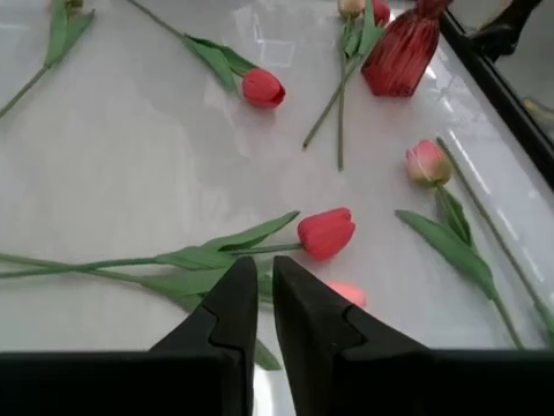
Does the red tulip located at (x=328, y=227) measure narrower than 0.9 inches? True or false?

false

For a robot that picked up the red tulip located at (x=328, y=227), which way would it carry it to reach the leaf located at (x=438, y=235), left or right in the frame?

right

Pretend the robot grabs the red tulip located at (x=328, y=227) and brings it to the pink tulip located at (x=427, y=163). Does the gripper carry it left or right in the frame?

right

If the robot picked up the leaf and carried it over to the pink tulip located at (x=427, y=163), would it move up or down in the image?

up

Which way does the red tulip located at (x=328, y=227) have to go in the picture to reach the pink tulip located at (x=427, y=163)? Up or down?

up

